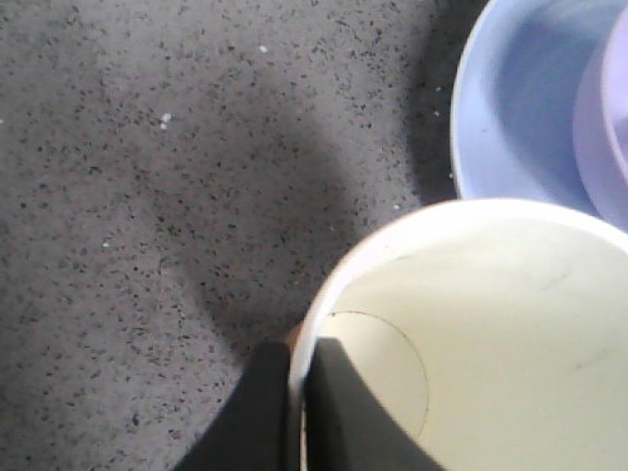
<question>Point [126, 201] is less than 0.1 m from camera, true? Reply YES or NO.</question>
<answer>NO</answer>
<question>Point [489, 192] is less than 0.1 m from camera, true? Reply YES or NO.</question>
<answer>NO</answer>
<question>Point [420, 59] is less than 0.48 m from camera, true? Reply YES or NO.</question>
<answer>YES</answer>
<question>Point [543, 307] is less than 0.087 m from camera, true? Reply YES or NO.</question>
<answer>NO</answer>
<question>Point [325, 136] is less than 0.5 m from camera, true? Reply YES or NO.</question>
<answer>YES</answer>
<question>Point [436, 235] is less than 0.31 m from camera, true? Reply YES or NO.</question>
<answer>YES</answer>
